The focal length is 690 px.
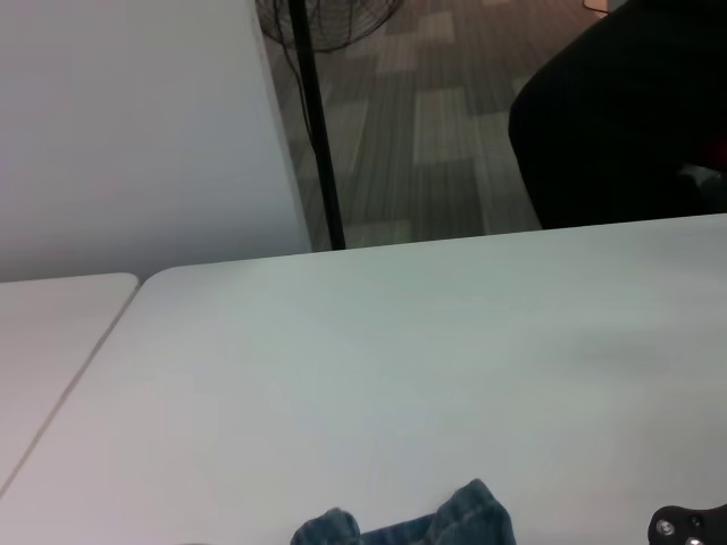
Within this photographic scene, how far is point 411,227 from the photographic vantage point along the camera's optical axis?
1989mm

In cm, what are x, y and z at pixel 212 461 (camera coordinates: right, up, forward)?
(-9.3, -12.1, 45.4)

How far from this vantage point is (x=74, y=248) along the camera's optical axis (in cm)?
73.6

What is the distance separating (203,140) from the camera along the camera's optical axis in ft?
2.195

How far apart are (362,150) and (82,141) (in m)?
1.940

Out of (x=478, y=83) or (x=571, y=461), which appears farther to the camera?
(x=478, y=83)

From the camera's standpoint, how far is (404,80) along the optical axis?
3.190 m

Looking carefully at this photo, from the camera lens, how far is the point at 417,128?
264.4 cm

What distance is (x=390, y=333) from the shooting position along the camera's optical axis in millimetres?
538

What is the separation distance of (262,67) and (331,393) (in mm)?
316

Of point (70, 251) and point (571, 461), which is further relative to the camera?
point (70, 251)

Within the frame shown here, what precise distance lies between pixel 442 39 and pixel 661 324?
344.0cm

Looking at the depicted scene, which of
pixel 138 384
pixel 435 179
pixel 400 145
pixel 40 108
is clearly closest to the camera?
pixel 138 384

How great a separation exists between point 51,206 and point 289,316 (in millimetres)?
303

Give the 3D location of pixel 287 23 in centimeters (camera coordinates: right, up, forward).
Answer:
(-14.7, 55.1, 151.0)

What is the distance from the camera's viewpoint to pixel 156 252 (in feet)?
2.409

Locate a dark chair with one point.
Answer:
(624, 112)

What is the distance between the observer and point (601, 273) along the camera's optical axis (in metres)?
0.555

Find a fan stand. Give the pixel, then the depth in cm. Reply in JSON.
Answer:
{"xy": [319, 137], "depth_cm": 161.3}
